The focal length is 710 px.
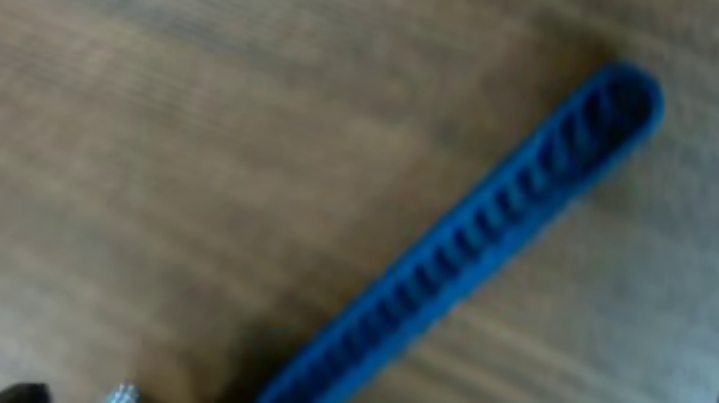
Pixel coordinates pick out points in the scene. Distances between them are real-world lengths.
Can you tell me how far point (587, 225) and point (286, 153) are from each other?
5.0 cm

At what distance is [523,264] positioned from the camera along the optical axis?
0.389 feet

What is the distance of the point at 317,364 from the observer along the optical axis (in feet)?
0.41

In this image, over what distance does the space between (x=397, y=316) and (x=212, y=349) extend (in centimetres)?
3.9

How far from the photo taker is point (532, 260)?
11.8cm

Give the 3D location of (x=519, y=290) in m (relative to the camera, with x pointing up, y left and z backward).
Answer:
(-0.015, -0.027, -0.121)

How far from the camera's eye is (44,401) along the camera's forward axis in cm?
9.7

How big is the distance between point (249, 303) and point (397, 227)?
0.103ft

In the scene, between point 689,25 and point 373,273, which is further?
point 373,273

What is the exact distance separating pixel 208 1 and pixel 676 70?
7.0 cm

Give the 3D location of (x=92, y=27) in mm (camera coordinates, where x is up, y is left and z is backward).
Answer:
(27, 41, -109)

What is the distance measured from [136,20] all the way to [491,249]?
2.53 inches

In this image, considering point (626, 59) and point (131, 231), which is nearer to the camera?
point (626, 59)

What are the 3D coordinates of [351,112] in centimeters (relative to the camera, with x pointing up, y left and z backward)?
(1.4, 0.1, -11.0)

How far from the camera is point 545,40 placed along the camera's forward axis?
0.331ft

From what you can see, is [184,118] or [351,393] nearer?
[184,118]

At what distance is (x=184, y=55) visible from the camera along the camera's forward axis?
0.357ft

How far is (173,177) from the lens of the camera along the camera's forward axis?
11.9cm

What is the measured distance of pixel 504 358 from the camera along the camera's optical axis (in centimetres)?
12.8

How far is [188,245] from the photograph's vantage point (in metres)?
0.12
